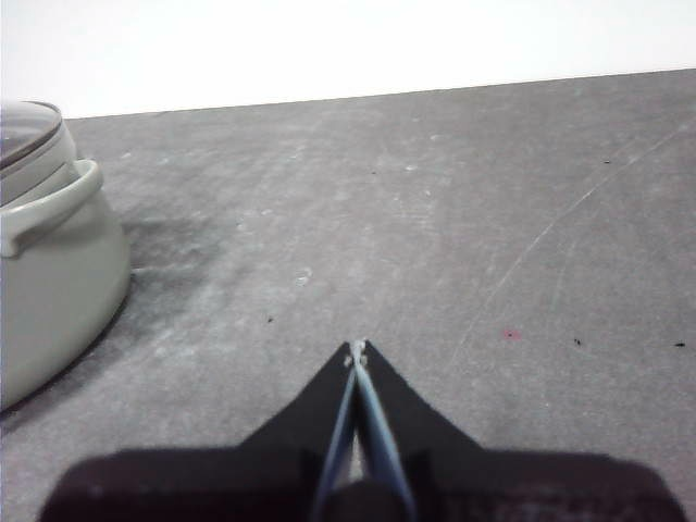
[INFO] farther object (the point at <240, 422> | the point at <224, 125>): point at <224, 125>
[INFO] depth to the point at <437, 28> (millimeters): 690
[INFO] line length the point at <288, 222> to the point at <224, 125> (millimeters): 351
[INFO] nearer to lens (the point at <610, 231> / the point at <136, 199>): point at <610, 231>
